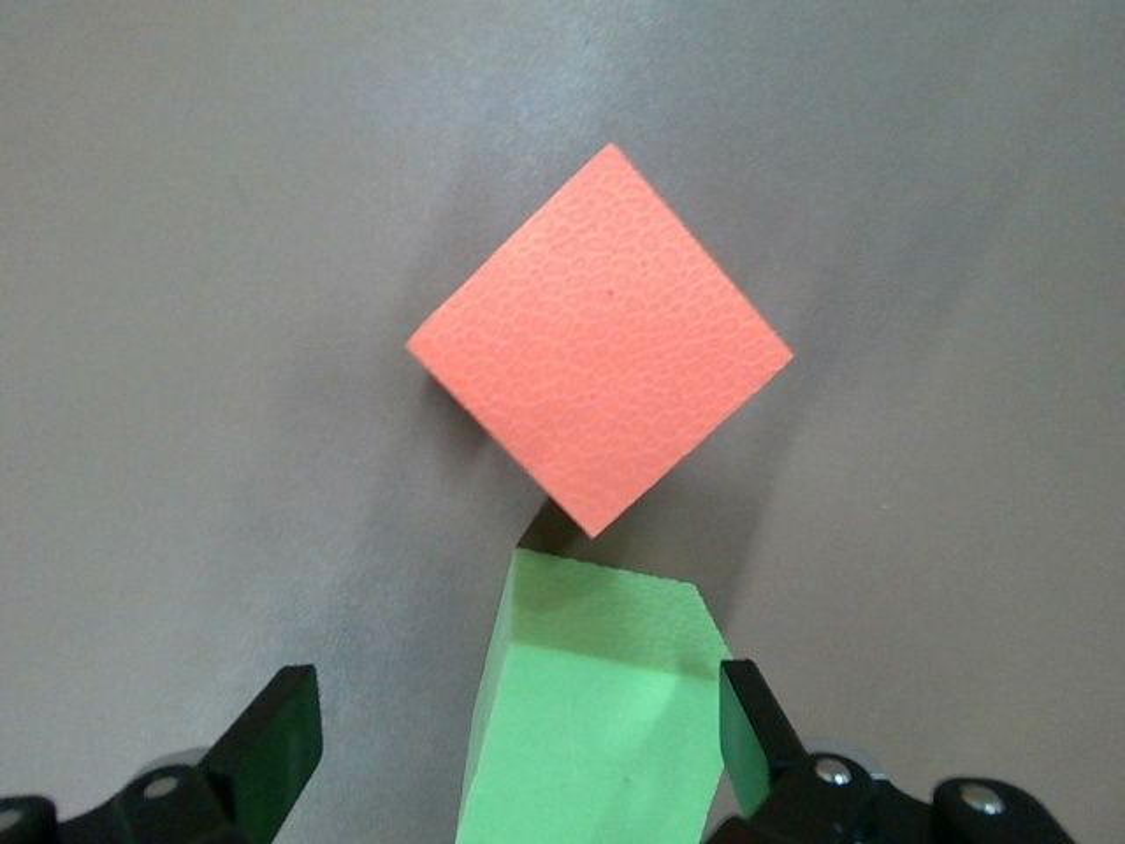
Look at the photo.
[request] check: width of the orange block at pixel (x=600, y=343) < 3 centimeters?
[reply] no
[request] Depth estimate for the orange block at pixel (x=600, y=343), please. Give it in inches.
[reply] 6 inches
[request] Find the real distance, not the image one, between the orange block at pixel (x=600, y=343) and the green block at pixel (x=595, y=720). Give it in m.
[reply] 0.09 meters
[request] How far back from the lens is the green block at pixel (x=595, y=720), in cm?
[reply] 16 centimeters
